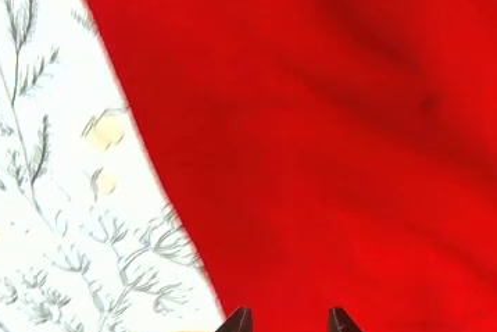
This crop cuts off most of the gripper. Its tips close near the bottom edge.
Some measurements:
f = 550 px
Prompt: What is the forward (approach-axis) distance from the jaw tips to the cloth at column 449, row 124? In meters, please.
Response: 0.049

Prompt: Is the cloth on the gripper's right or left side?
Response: right

